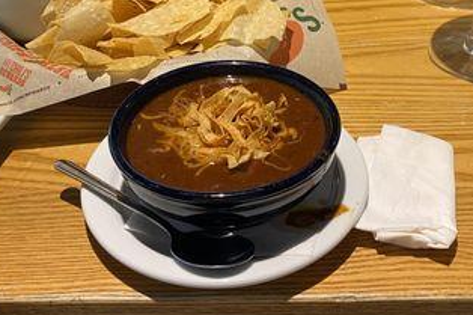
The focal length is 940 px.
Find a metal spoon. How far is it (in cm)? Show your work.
Position in the image: (180, 240)
Edge pixels: (54, 165), (241, 264)
Apparent size = sqrt((241 - 54)**2 + (264 - 165)**2) = 212 px
Actual size ~ 13.2 cm
Depth = focal length * actual size / apparent size = 940 * 13.2 / 212 = 58.5 cm
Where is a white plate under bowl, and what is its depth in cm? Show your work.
Position in the image: (268, 235)
Edge pixels: (97, 238), (359, 217)
Apparent size = sqrt((359 - 97)**2 + (238 - 217)**2) = 263 px
Actual size ~ 16.7 cm
Depth = focal length * actual size / apparent size = 940 * 16.7 / 263 = 59.7 cm
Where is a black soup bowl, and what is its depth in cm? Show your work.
Position in the image: (235, 199)
Edge pixels: (115, 160), (335, 148)
Apparent size = sqrt((335 - 115)**2 + (160 - 148)**2) = 220 px
Actual size ~ 13.5 cm
Depth = focal length * actual size / apparent size = 940 * 13.5 / 220 = 57.7 cm
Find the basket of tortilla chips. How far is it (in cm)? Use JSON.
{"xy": [158, 14], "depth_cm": 76.4}
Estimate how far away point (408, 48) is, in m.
0.84
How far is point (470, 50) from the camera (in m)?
0.82
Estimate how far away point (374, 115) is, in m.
0.74
